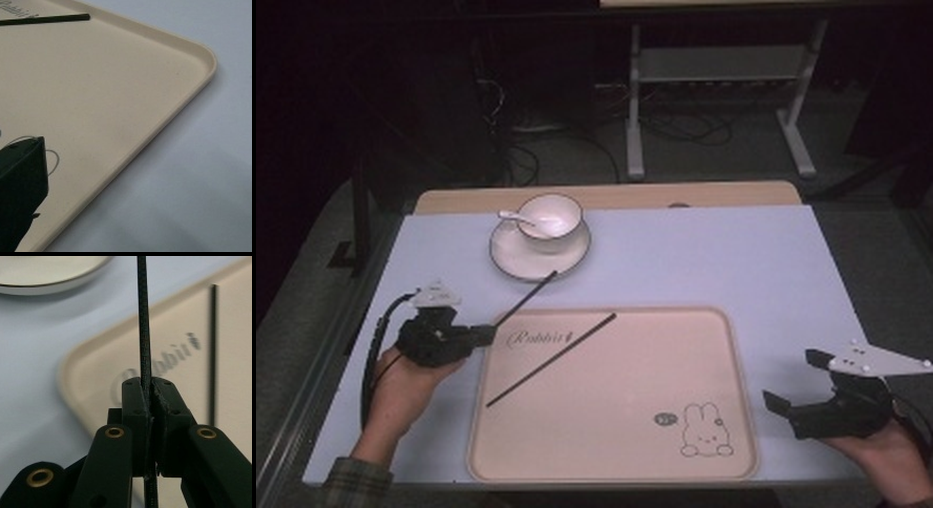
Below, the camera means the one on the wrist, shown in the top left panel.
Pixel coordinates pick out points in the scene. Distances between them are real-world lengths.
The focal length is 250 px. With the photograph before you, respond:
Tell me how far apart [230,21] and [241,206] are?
0.229 metres

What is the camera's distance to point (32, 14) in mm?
332

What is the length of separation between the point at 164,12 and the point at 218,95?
0.159 m

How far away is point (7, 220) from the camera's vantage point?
0.228 ft

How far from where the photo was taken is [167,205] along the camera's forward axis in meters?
0.154

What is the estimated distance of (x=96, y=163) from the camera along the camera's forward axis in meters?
0.174

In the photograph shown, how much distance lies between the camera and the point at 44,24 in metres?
0.310

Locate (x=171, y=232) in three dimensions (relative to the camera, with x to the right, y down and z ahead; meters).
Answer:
(0.027, 0.062, 0.144)

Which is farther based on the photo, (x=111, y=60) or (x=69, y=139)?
(x=111, y=60)

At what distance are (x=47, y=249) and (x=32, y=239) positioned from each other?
0.033 ft

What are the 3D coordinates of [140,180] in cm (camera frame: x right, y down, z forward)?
(1.0, 3.7, 16.8)

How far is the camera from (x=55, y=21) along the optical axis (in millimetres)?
311

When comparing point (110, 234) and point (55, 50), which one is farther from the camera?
point (55, 50)

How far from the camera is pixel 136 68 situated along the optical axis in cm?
23.6

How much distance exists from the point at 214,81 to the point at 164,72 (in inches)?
1.84

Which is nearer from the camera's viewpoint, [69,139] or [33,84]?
[69,139]

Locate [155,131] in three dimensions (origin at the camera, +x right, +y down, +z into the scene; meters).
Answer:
(0.021, 0.004, 0.178)

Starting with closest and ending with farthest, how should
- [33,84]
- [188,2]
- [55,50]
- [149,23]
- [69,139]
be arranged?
[69,139] → [33,84] → [55,50] → [149,23] → [188,2]

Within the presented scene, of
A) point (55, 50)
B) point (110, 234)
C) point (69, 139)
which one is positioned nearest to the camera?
point (110, 234)

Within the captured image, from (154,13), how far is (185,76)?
0.135m

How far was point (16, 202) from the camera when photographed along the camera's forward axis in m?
0.073

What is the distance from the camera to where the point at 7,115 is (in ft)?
0.703

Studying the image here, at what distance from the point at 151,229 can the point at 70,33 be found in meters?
0.233
